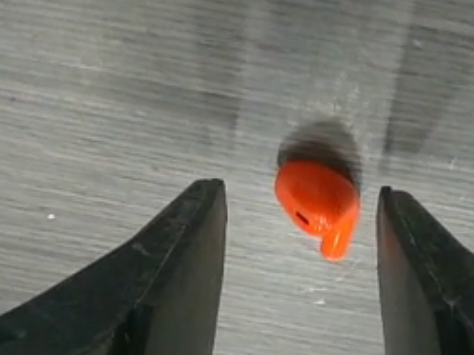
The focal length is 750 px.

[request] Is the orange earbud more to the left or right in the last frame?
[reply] right
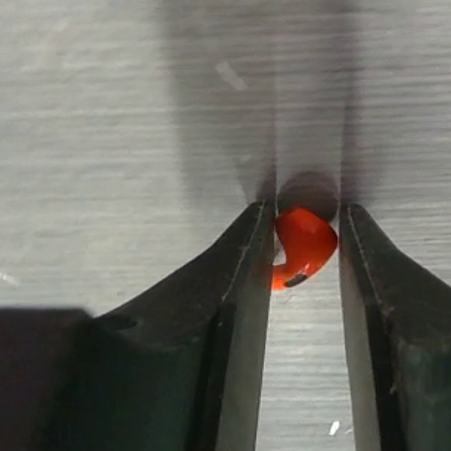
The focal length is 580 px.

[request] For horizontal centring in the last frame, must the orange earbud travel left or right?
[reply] left
